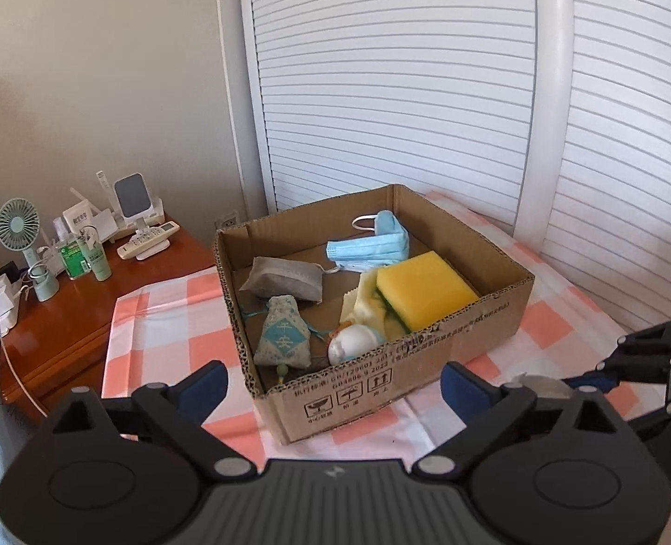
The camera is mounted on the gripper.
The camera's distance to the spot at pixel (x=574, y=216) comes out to 15.6 inches.
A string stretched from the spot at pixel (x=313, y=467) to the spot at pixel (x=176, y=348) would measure 13.0 inches.
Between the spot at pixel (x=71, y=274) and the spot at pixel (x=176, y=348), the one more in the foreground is the spot at pixel (x=176, y=348).
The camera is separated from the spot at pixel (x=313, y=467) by 2.3 inches.
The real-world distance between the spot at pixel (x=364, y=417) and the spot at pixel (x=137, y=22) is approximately 37.0 inches.
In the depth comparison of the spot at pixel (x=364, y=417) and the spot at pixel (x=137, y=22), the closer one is the spot at pixel (x=364, y=417).
